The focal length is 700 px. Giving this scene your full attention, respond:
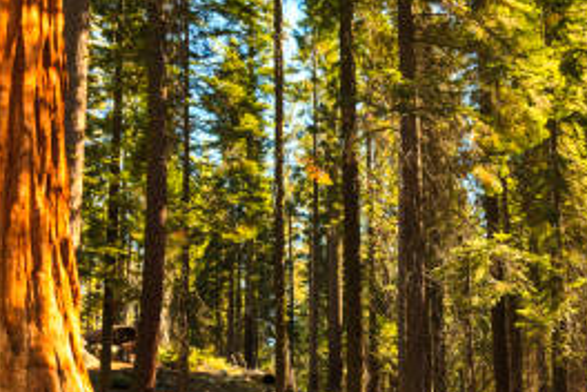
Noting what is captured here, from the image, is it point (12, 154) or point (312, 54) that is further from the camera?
point (312, 54)

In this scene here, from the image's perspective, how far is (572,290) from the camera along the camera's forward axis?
15.5 meters

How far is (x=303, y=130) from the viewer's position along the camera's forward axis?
25.6 meters

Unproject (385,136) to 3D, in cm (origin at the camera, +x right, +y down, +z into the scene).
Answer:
(221, -135, 1649)

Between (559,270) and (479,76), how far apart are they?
4658mm

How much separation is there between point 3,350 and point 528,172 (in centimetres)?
1612

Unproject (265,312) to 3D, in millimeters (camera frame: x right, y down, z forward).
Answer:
(-1794, 8224, 48958)

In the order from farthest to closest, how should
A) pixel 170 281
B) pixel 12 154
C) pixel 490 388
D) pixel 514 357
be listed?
pixel 490 388 > pixel 514 357 > pixel 170 281 > pixel 12 154

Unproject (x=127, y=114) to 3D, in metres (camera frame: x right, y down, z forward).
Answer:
(-4.62, -2.24, 21.35)

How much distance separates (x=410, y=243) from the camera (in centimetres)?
1199

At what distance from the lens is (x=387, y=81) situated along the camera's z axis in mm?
12503

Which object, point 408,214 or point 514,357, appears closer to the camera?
point 408,214

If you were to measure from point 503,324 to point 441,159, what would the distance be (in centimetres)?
914

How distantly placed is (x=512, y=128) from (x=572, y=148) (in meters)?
2.72

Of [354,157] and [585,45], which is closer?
[354,157]

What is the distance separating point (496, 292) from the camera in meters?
13.4

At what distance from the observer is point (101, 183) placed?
20614mm

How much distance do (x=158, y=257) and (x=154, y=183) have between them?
3.84ft

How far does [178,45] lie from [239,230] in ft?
21.6

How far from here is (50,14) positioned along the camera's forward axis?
6382 millimetres

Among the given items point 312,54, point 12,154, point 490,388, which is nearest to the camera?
point 12,154

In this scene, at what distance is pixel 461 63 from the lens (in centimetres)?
1445

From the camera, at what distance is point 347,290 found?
18590 mm
